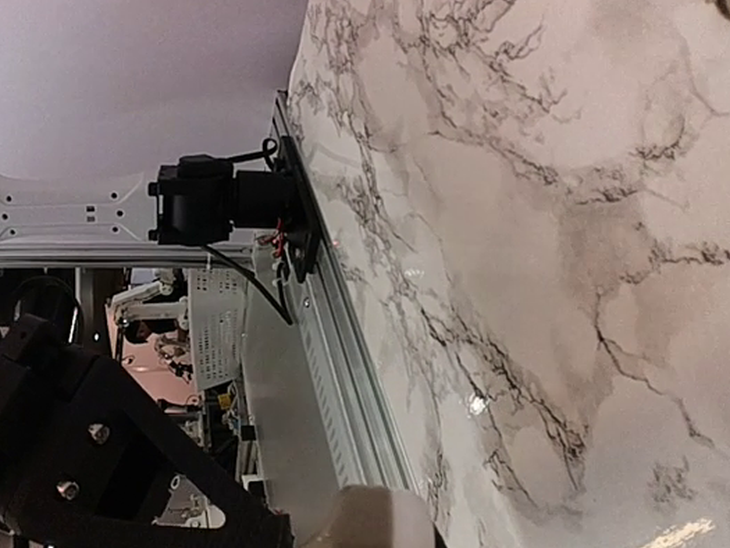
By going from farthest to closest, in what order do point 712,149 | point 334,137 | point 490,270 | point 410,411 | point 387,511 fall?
point 334,137 > point 410,411 > point 490,270 > point 712,149 > point 387,511

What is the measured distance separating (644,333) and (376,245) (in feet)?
0.67

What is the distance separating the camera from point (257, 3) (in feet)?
1.74

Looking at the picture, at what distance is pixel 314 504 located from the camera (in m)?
0.44

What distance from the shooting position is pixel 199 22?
0.53m

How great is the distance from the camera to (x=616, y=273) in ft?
0.44

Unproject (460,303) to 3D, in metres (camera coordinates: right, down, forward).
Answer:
(0.044, 0.014, 0.217)

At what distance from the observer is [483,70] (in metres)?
0.20

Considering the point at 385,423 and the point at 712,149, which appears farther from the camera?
the point at 385,423

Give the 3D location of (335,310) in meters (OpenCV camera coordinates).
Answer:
(-0.024, 0.030, 0.386)

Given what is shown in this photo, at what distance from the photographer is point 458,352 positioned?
0.715 ft

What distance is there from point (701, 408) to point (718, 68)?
8.9 centimetres

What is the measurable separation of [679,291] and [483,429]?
11.0 centimetres

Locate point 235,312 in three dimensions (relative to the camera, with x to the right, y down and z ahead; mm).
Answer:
(-244, 72, 882)

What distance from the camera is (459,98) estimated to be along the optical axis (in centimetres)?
21.6

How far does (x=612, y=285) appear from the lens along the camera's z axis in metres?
0.14

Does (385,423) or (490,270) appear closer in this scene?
(490,270)

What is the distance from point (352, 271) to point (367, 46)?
168 millimetres

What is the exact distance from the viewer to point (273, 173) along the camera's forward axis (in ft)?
1.60

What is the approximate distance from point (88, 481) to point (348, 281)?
0.26 m

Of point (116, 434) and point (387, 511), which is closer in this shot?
point (387, 511)

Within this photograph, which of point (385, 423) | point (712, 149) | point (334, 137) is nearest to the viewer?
point (712, 149)

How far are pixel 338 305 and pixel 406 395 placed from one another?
0.434 feet
